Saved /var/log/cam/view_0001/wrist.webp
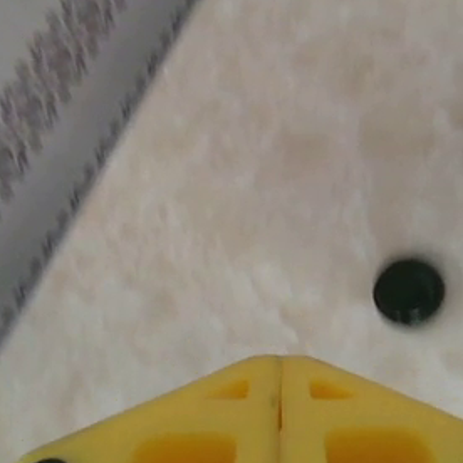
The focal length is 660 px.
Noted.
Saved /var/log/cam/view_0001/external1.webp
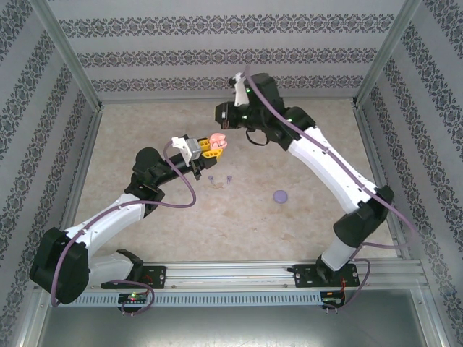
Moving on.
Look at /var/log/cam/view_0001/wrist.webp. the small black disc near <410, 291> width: 4.8cm.
